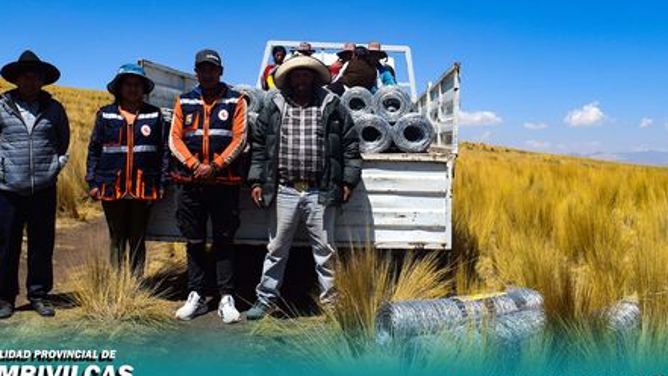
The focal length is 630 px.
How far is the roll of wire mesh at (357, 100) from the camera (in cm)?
633.0
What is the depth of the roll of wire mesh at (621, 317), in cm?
403.1
